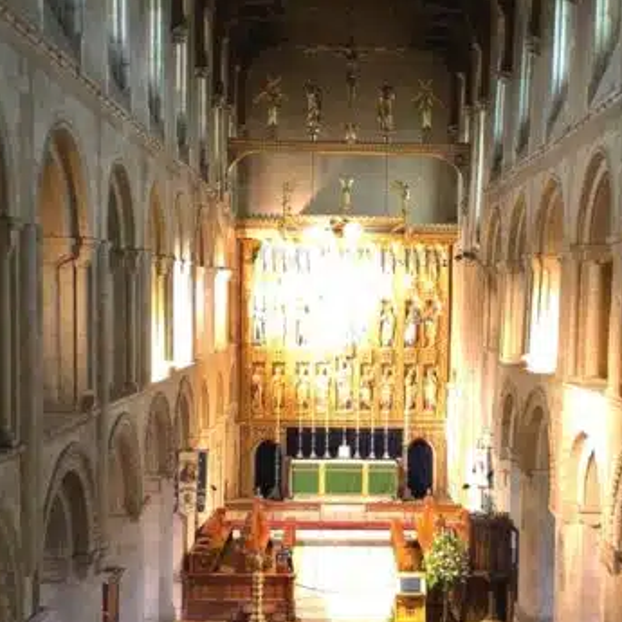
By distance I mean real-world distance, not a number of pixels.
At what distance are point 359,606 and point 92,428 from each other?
13633 millimetres

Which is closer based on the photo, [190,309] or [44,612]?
[44,612]

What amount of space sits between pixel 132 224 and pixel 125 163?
1051 mm

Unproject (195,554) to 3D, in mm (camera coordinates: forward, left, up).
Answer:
(28142, 2521, -5325)

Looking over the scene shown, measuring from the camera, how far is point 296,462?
36.6 m

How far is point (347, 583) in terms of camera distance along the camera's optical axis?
30.8 meters

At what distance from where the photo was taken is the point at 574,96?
20571mm

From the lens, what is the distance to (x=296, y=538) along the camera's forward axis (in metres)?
34.0

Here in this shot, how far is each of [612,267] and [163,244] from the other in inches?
343

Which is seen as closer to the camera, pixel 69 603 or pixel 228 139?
pixel 69 603

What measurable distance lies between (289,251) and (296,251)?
0.21 meters

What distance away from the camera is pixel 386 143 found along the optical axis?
36.8 metres

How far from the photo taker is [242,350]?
3756 centimetres

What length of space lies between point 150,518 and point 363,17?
2107cm

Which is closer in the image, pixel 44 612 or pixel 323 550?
pixel 44 612

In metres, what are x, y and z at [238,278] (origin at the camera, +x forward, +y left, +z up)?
(37.49, 2.09, 0.94)

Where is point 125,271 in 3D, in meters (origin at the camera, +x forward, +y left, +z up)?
(19.36, 2.76, 0.59)

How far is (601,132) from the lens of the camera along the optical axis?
60.0ft

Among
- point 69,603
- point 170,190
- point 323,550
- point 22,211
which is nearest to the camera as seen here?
point 22,211

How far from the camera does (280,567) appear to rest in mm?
27891

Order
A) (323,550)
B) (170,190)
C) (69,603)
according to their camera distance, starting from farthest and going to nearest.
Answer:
(323,550), (170,190), (69,603)

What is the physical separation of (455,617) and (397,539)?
14.5 feet

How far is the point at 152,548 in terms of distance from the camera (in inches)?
887
